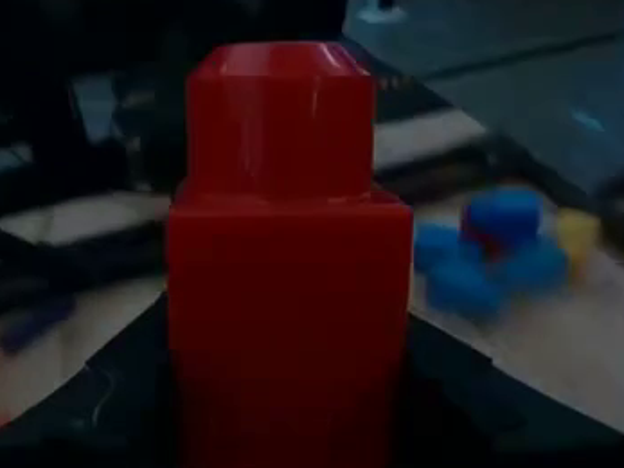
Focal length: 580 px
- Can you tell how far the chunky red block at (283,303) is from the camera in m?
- approx. 0.08 meters
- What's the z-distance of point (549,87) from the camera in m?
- approx. 3.32 meters
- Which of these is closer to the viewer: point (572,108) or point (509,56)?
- point (572,108)
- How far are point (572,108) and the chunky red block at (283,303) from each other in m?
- approx. 3.34 meters
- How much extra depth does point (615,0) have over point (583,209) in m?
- approx. 3.69 meters
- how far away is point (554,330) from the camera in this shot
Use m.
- approx. 0.52 meters
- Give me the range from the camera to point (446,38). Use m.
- approx. 4.00 meters
